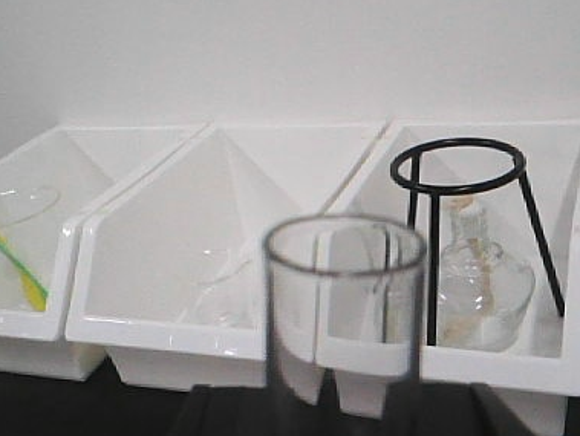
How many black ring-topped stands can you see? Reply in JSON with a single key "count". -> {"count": 1}
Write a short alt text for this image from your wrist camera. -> Clear glassware and a black ring stand among white plastic bins.
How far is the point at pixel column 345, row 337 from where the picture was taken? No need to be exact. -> 11 centimeters
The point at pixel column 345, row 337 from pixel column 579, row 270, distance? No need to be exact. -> 30 centimeters
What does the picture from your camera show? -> A clear glass cylinder stands out in front of a row of white bins, with a black ring stand and a glass flask in the bin on the right and a yellow and green object in the one on the left.
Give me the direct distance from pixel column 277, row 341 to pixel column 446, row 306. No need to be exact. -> 37 centimeters
